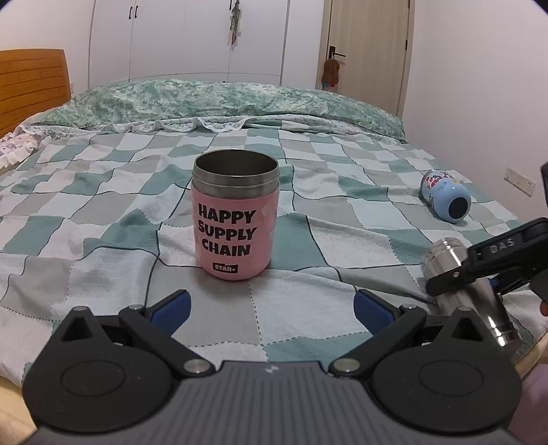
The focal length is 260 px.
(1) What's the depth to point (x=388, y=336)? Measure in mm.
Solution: 73 mm.
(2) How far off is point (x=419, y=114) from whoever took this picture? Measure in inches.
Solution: 75 in.
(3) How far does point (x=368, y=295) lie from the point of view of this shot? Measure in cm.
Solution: 13 cm.
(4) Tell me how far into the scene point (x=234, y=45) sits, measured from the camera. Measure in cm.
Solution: 164 cm.
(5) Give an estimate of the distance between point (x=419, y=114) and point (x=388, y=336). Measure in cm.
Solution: 249 cm.
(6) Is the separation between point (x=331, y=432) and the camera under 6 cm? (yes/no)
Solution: Yes.
